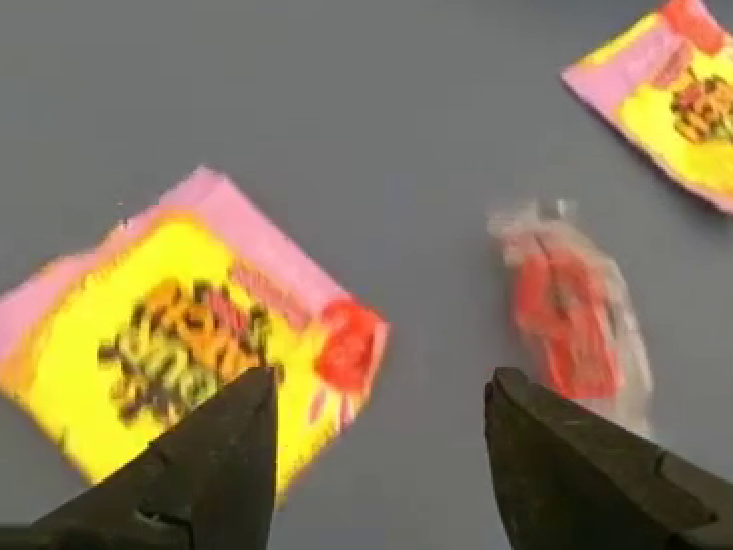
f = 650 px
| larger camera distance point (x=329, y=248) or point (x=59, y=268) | point (x=329, y=248) |
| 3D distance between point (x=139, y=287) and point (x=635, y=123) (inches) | 7 |
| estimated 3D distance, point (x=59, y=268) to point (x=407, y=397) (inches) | 4 |
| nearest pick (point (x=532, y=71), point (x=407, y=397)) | point (x=407, y=397) |
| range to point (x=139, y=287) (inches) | 6 |
